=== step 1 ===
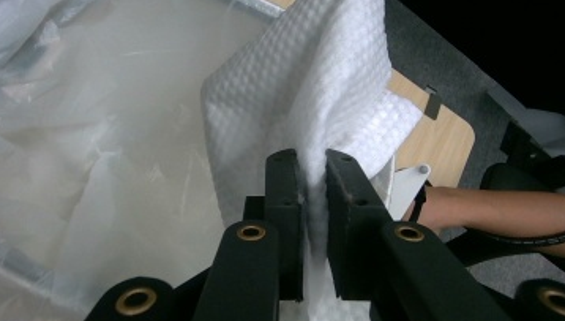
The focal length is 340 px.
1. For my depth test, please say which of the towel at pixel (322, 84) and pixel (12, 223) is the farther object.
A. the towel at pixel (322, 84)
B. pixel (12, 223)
B.
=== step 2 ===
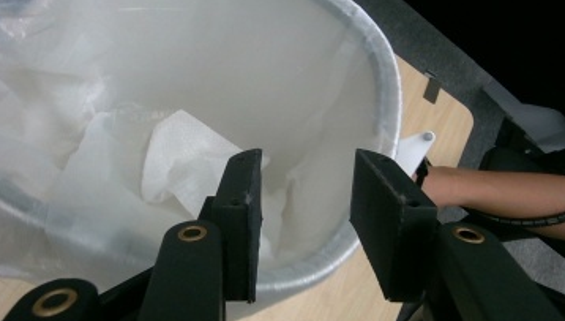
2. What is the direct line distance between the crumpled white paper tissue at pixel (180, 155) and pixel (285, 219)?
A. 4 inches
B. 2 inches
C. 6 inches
A.
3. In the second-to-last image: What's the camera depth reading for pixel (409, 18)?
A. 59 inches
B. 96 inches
A.
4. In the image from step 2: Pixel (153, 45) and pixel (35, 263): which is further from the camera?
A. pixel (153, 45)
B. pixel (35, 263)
A.
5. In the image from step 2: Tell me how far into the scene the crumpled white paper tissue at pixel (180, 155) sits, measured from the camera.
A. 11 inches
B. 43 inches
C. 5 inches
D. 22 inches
A.
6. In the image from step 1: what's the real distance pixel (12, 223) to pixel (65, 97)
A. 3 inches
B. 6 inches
A.
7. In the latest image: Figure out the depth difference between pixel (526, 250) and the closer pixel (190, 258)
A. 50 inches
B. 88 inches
A.
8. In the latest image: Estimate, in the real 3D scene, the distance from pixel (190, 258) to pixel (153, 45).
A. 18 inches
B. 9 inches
B.
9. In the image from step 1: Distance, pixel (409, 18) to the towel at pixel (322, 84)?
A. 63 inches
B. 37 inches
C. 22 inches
A.
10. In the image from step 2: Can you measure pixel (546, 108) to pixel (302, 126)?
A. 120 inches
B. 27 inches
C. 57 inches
C.
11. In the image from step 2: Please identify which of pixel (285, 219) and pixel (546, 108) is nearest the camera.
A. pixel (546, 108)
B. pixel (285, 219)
B.
